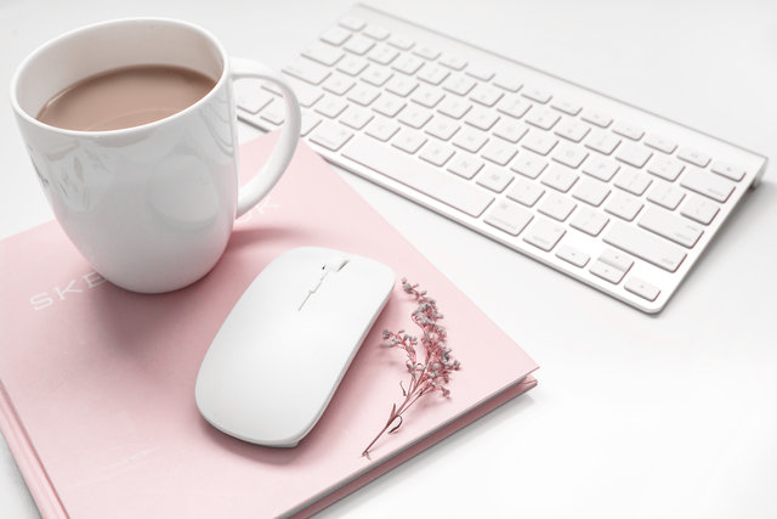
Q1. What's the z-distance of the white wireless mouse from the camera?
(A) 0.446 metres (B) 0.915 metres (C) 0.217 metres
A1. A

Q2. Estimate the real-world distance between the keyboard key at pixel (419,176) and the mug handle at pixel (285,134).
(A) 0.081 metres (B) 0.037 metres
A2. A

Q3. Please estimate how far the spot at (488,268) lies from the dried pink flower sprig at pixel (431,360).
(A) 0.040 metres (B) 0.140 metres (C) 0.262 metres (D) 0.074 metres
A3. D

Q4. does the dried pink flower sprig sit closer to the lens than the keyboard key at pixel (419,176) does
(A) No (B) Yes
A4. B

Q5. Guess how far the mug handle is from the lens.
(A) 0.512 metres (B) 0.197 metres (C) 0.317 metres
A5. A

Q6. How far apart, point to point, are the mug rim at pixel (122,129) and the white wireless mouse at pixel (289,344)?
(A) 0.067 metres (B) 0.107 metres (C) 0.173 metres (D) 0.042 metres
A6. B

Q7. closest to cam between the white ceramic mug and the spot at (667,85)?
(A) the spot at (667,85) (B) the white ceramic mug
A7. B

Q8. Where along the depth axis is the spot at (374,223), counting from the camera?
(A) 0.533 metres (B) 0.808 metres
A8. A

